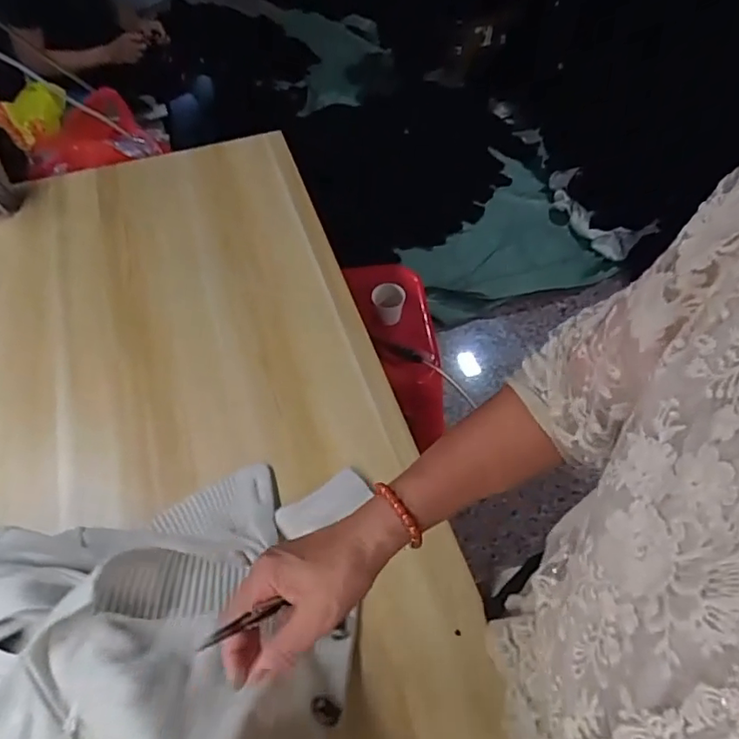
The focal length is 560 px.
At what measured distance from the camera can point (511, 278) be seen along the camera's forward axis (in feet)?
5.76

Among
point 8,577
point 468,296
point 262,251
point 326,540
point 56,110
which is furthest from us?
point 468,296

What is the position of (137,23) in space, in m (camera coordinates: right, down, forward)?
(-0.669, -0.998, 1.605)

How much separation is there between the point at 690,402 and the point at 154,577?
0.44m

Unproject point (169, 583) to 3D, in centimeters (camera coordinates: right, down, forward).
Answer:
(-17.6, 18.8, 49.6)

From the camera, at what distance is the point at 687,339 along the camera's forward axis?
0.815 feet

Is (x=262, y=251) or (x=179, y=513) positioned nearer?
(x=179, y=513)

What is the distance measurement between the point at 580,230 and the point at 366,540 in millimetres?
1792

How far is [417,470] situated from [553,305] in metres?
1.44

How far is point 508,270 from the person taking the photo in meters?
1.77

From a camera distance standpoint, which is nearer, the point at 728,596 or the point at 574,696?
the point at 728,596

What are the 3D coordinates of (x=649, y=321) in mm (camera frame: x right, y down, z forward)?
(130, -22, 258)

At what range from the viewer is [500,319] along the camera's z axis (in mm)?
1708

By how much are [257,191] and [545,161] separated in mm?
1542

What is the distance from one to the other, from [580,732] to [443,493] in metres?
0.16

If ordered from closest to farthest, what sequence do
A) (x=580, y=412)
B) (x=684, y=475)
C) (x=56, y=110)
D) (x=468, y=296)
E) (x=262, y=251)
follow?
1. (x=684, y=475)
2. (x=580, y=412)
3. (x=262, y=251)
4. (x=56, y=110)
5. (x=468, y=296)

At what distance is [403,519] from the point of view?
0.40m

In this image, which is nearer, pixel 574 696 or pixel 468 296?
pixel 574 696

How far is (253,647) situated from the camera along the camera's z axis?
1.276ft

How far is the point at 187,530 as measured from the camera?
2.053 feet

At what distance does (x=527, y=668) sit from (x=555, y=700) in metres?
0.10

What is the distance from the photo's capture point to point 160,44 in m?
1.61

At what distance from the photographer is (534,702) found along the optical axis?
0.42 metres
